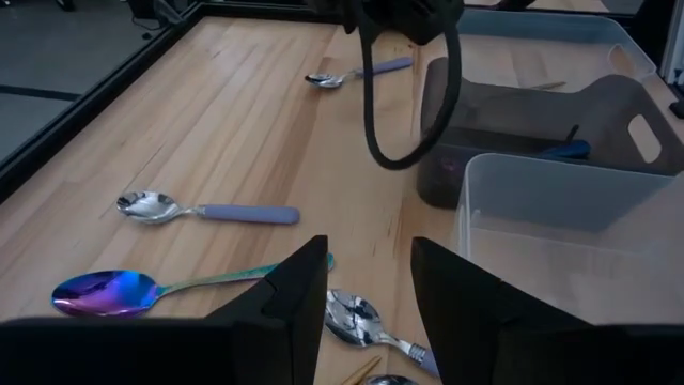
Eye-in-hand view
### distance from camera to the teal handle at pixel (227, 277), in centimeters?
28.2 centimeters

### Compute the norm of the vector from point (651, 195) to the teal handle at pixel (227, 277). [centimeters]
33.9 centimeters

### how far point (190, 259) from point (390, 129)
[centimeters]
25.4 centimeters

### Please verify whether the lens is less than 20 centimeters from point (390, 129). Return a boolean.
false

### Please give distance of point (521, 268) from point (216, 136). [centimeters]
34.5 centimeters

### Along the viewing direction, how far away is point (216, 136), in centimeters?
40.4 centimeters

